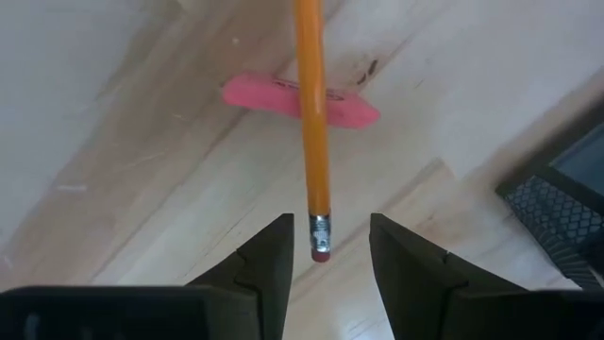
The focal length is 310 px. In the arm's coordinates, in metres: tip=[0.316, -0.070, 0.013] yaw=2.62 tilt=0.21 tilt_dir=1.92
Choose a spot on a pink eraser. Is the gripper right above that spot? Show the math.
Pink eraser: pixel (255, 91)
Where the gripper would land: (317, 185)
Gap right in the image ≈ -0.024 m
Gap up in the image ≈ 0.046 m
Image right, in the arm's axes = (cos(yaw), sin(yaw)) = (cos(2.62), sin(2.62)) = (-0.867, 0.498)
Image up, in the arm's axes = (-sin(yaw), cos(yaw)) = (-0.498, -0.867)
Move = gap right × image right + gap up × image up = -0.024 × (-0.867, 0.498) + 0.046 × (-0.498, -0.867) = (-0.002, -0.052) m
New position = tip + move = (0.316, -0.070) + (-0.002, -0.052) = (0.314, -0.122) m
Length of the move = √((-0.002)² + (-0.052)²) = 0.052 m
Lined up (within 0.02 m)? 0.052 ≥ 0.02, so no
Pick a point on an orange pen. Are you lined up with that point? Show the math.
Orange pen: pixel (317, 123)
Where the gripper would land: (317, 185)
Gap right in the image ≈ -0.007 m
Gap up in the image ≈ 0.039 m
Image right, in the arm's axes = (cos(yaw), sin(yaw)) = (cos(2.62), sin(2.62)) = (-0.867, 0.498)
Image up, in the arm's axes = (-sin(yaw), cos(yaw)) = (-0.498, -0.867)
Move = gap right × image right + gap up × image up = -0.007 × (-0.867, 0.498) + 0.039 × (-0.498, -0.867) = (-0.013, -0.037) m
New position = tip + move = (0.316, -0.070) + (-0.013, -0.037) = (0.303, -0.107) m
Length of the move = √((-0.013)² + (-0.037)²) = 0.039 m
Lined up (within 0.02 m)? 0.039 ≥ 0.02, so no
